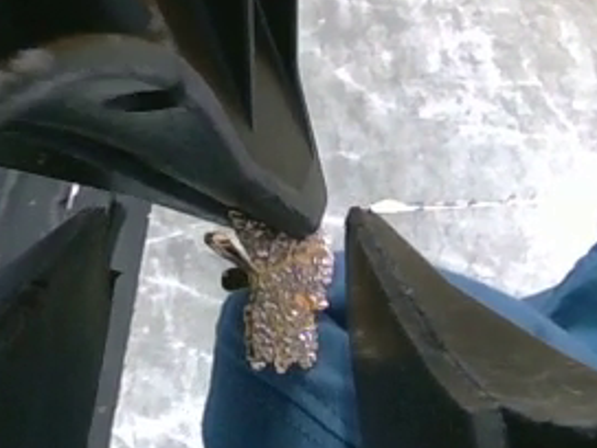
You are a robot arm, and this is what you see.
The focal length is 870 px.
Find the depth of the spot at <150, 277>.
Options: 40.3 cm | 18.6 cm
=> 40.3 cm
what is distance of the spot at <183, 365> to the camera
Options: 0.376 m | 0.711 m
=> 0.376 m
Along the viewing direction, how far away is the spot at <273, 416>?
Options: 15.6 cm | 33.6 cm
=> 15.6 cm
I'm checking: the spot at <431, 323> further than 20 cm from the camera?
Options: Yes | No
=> No
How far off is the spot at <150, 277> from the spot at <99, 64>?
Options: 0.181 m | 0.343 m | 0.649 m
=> 0.343 m
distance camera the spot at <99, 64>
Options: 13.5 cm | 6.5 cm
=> 6.5 cm
